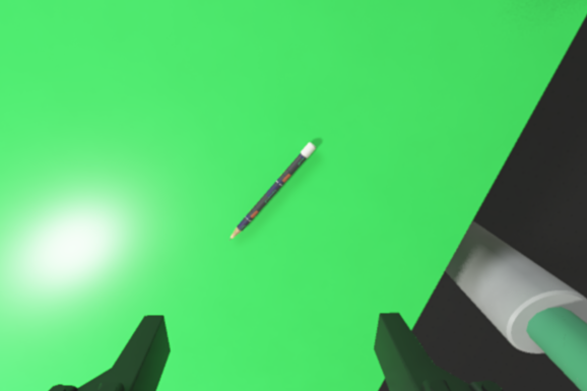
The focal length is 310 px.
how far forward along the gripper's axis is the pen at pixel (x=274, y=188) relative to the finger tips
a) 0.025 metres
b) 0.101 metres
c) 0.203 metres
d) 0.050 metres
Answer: c)
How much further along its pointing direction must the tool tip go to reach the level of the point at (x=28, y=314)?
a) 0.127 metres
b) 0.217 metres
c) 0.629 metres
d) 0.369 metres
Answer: b)
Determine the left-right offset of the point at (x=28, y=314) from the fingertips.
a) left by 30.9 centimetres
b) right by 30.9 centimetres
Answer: a)
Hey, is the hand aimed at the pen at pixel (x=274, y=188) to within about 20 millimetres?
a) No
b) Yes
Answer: b)
